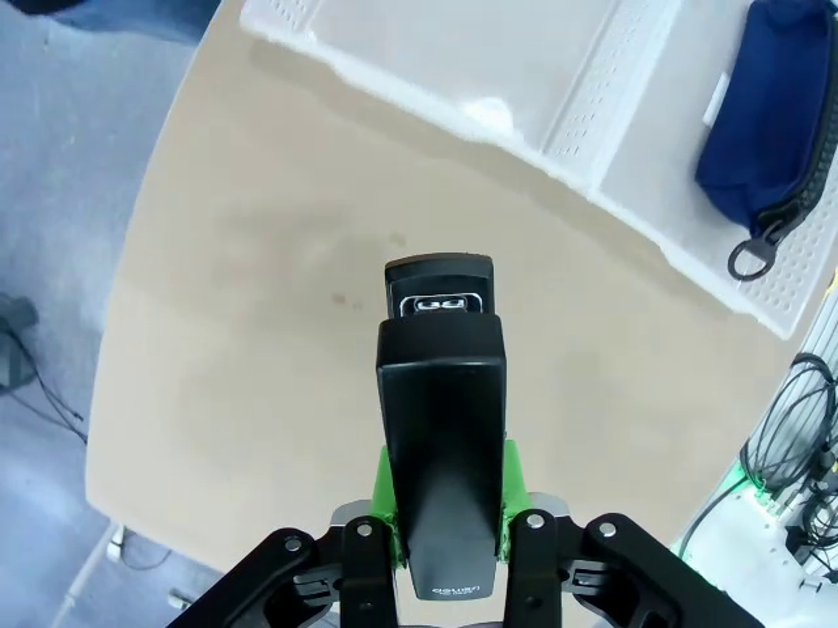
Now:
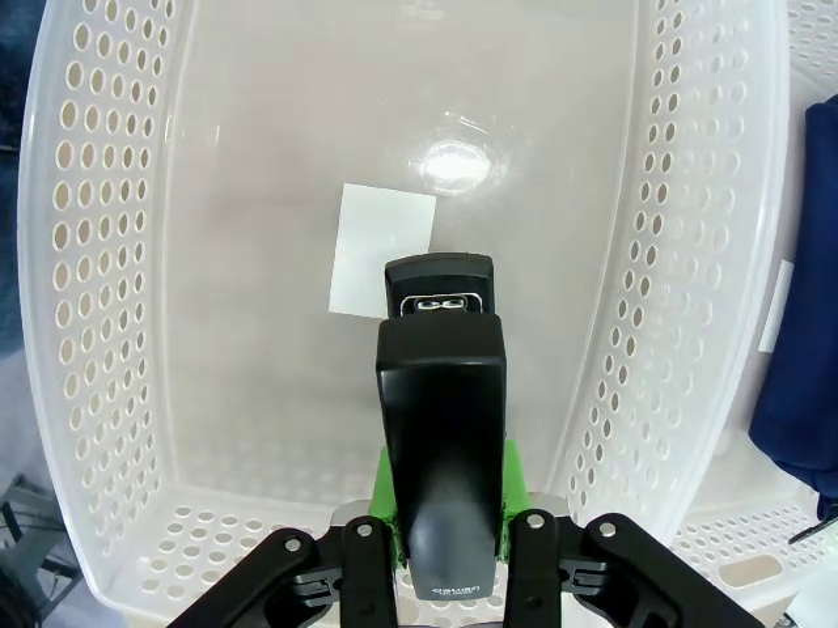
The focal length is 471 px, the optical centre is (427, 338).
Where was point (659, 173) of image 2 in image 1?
out of view
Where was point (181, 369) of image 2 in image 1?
out of view
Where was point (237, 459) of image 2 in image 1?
[352, 33]
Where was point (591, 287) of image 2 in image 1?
[598, 20]
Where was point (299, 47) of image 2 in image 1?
out of view
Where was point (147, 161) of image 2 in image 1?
out of view
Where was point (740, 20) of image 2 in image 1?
out of view
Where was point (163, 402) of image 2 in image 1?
out of view
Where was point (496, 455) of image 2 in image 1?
on the gripper
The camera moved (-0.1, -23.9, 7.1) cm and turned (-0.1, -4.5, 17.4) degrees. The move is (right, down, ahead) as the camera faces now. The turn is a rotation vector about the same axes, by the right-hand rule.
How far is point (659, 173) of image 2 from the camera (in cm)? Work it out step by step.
Match in image 1: out of view, so can't triangulate
Estimated depth ≈ 15.8 cm
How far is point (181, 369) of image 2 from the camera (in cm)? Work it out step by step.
Match in image 1: out of view, so can't triangulate
Estimated depth ≈ 18.5 cm
